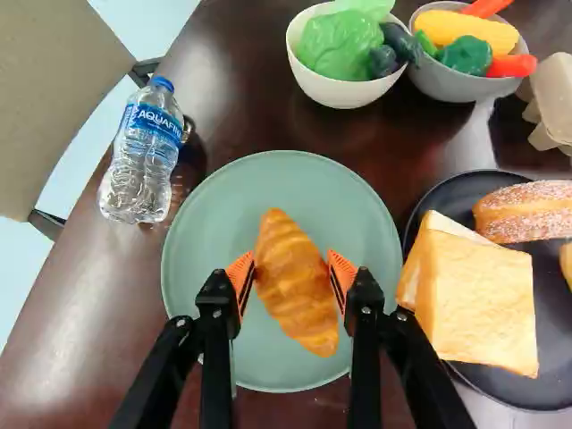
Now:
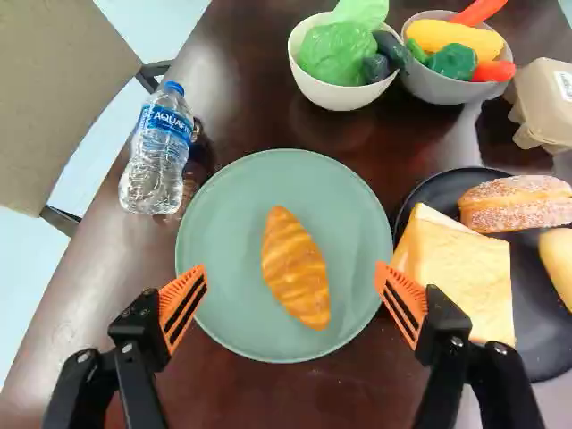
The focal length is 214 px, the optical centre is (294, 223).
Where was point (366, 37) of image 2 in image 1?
[372, 28]
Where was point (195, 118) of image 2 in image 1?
[185, 117]
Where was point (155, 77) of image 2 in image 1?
[149, 74]
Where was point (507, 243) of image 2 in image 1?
[529, 256]
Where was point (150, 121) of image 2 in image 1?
[134, 121]
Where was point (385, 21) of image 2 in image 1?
[391, 11]
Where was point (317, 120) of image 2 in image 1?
[318, 118]
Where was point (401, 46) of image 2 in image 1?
[411, 38]
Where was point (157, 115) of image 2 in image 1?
[142, 114]
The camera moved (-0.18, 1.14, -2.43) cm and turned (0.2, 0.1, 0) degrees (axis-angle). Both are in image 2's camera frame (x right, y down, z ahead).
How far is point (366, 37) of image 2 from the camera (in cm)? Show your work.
Match in image 1: (372, 28)
Lens distortion: small
With the camera's turn undone = (372, 28) rotated by (-0.2, -0.1, 0) degrees = (371, 29)
Parallax in y = 29 − 37 = -8 px, too small to triangulate
Estimated depth ≈ 26.2 cm
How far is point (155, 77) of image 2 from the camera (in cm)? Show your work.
Match in image 1: (149, 74)
Lens distortion: small
With the camera's turn undone = (149, 74) rotated by (-0.2, -0.1, 0) degrees = (149, 75)
Parallax in x = 149 − 155 = -6 px, too small to triangulate
Estimated depth ≈ 64.8 cm
